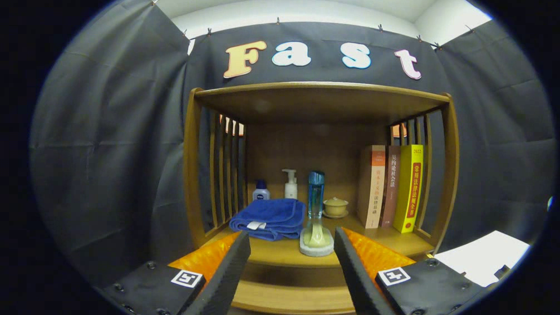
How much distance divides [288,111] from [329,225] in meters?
0.421

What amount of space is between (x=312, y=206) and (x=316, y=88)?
0.459 meters

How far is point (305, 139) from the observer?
0.682 m

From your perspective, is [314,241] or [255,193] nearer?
[314,241]

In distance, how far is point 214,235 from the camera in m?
0.423

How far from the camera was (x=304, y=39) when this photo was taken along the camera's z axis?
1104mm

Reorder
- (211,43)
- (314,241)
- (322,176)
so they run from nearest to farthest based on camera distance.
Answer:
1. (314,241)
2. (322,176)
3. (211,43)

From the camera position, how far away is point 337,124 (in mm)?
659

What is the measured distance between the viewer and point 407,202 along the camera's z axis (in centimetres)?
38.7

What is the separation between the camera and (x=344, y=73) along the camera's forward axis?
102.2 cm

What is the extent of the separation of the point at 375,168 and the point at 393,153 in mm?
81

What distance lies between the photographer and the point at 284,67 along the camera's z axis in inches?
44.19

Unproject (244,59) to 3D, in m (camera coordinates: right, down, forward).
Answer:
(-0.284, -0.855, 1.182)

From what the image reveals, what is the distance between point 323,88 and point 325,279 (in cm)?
48.8

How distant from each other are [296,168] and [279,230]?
0.315 m

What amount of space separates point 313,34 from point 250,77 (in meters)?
0.653

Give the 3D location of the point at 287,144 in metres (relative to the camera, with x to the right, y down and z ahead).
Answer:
(0.028, -0.057, 0.693)

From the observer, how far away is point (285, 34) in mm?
1139

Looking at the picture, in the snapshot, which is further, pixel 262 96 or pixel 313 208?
pixel 313 208

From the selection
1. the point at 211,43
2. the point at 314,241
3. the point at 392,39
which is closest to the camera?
the point at 314,241

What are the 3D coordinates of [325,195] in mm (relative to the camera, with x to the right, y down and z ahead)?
(173, 166, 662)

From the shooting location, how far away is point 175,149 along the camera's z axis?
3.340 ft
